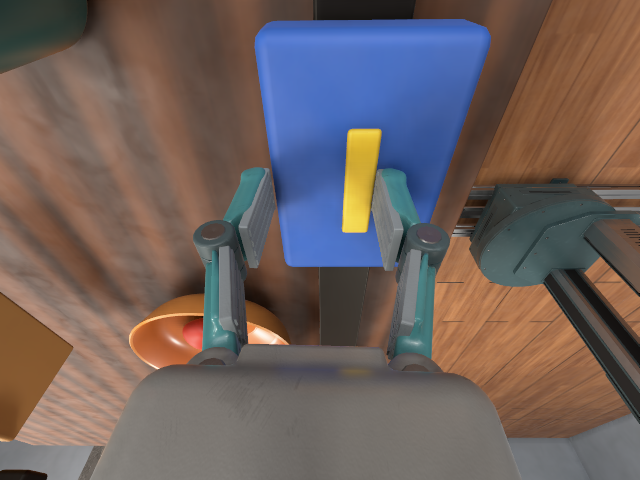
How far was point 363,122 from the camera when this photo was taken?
0.395 feet

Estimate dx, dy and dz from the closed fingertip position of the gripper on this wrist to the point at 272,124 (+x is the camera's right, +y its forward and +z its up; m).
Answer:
(-0.022, -0.014, 0.033)

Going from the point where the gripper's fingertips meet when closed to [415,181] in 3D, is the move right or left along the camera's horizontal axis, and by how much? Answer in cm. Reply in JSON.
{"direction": "right", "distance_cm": 4.6}

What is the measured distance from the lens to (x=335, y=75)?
0.11m

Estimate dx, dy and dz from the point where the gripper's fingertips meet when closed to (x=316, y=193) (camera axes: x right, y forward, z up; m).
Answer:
(-0.003, 0.010, 0.007)

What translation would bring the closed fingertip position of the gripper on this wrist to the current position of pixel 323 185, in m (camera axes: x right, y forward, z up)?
(0.001, 0.007, 0.010)

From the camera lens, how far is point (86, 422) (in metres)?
0.71

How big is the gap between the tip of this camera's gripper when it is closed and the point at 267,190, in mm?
27

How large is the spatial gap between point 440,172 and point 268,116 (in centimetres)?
8.4

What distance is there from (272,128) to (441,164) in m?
0.08

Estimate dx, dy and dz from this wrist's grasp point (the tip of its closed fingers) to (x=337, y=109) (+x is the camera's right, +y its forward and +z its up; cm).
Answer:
(0.6, -1.9, 3.7)

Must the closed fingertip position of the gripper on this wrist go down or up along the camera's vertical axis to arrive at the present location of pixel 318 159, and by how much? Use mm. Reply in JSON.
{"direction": "up", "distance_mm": 21}

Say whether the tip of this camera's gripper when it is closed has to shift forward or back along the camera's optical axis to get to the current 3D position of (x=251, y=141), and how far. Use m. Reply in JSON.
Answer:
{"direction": "forward", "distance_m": 0.062}

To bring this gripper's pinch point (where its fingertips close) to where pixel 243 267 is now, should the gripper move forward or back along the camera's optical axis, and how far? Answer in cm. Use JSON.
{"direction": "back", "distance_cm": 2.0}

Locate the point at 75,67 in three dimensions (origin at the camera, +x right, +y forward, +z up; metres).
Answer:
(-0.144, 0.167, 0.102)

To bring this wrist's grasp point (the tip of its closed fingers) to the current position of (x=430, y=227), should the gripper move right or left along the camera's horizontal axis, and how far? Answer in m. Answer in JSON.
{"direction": "right", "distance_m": 0.039}

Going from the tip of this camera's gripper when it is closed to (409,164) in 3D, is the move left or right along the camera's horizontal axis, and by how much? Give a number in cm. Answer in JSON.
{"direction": "right", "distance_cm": 4.1}

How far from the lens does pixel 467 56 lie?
0.10 m

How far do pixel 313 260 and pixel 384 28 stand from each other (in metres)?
0.12

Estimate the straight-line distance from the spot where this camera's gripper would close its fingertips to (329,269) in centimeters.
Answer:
11.9
